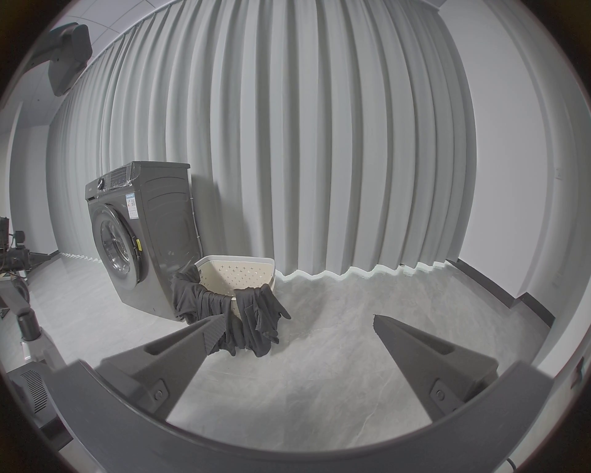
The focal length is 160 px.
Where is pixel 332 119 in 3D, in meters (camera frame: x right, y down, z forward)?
(0.234, -0.751, 0.879)

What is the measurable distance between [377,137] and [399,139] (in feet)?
0.601

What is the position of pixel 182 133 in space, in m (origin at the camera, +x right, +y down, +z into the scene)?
(-0.816, -0.737, 0.876)

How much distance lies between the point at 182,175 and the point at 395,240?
4.902 feet

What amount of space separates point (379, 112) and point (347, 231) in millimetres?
830

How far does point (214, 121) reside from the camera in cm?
85.7

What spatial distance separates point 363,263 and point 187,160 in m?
1.533

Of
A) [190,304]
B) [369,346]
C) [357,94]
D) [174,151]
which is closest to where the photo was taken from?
[190,304]

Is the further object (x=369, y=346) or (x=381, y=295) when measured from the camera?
(x=381, y=295)

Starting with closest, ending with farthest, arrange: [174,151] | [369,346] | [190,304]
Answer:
1. [190,304]
2. [369,346]
3. [174,151]

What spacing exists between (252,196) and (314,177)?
0.416 m

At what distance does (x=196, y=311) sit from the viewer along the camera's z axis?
500 mm

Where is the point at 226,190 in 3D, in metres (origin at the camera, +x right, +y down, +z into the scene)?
(-0.457, -0.303, 0.987)

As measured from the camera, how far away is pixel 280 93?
776 mm

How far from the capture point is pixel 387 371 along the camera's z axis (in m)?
0.476

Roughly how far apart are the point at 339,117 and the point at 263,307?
1110 mm

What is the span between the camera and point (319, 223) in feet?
3.488

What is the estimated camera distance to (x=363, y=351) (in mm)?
591

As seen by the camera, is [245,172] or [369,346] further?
[245,172]

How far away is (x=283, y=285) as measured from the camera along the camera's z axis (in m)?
1.095

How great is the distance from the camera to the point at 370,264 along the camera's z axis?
1.159 m

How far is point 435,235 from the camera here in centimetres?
109.0

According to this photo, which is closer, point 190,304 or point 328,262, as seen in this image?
point 190,304
